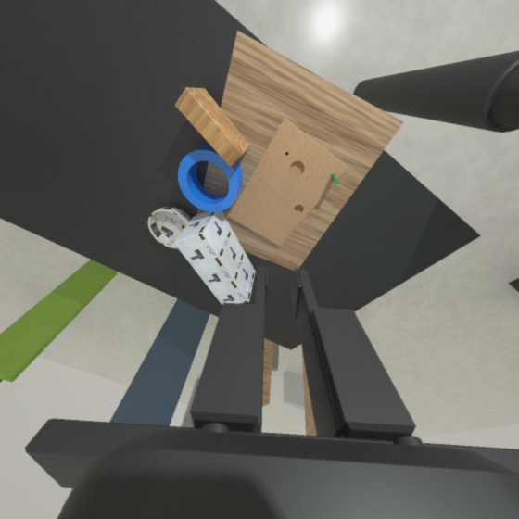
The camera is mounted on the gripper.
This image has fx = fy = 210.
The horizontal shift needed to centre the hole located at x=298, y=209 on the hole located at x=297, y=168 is 7.8 centimeters.
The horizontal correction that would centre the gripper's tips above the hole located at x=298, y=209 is 10.2 centimeters.
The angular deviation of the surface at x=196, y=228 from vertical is 0 degrees.
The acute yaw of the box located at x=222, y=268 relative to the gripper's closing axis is 65 degrees.
